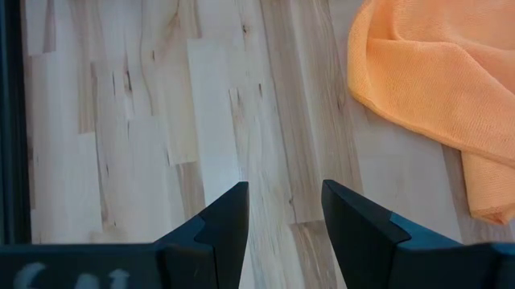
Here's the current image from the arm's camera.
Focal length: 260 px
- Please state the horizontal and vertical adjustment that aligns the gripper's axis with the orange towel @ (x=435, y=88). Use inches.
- Move 6.7 inches to the right and 0.9 inches up.
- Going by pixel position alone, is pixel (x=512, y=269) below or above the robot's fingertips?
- In the 2D image, pixel (x=512, y=269) is below the robot's fingertips.
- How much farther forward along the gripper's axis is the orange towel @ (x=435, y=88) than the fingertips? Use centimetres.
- 17.4 centimetres along the approach axis.
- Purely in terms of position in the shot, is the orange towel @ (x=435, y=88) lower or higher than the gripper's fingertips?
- The orange towel @ (x=435, y=88) is higher in the shot.
